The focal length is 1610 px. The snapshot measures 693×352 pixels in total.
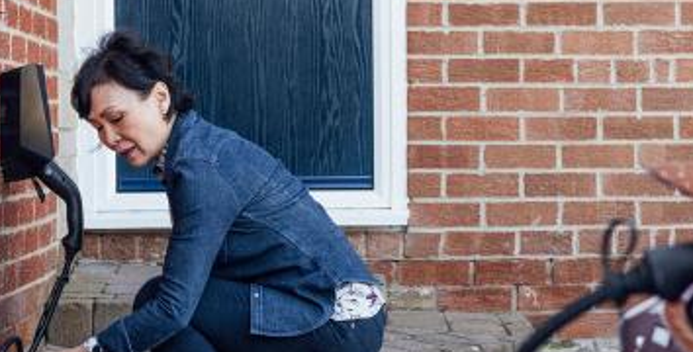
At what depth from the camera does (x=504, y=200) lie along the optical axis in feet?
18.8

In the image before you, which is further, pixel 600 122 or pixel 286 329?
pixel 600 122

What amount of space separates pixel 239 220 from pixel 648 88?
217 centimetres

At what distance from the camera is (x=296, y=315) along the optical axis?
411 cm

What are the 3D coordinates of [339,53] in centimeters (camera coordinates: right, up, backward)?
(-2, 45, -586)

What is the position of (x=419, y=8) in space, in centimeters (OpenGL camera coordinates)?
(26, 60, -571)

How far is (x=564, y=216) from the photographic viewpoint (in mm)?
5742

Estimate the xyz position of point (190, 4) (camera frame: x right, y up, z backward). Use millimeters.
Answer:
(-567, 625, -5860)

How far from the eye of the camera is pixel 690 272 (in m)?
1.42

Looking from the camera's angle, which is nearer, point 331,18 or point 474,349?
point 474,349

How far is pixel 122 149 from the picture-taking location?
13.2ft

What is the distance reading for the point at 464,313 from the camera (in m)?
5.69

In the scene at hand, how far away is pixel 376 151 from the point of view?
582 centimetres

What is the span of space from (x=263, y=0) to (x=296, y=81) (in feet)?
1.04

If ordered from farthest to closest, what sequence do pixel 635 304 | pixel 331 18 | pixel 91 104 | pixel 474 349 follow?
pixel 331 18 → pixel 474 349 → pixel 91 104 → pixel 635 304

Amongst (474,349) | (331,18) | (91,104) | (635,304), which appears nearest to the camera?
(635,304)

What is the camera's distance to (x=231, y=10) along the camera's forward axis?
586cm

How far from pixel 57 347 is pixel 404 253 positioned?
4.52 ft

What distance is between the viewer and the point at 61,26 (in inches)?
218

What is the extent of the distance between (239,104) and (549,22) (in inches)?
45.9

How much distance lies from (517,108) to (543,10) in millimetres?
361

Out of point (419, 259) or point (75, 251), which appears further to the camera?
point (419, 259)

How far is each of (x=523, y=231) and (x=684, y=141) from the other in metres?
0.66
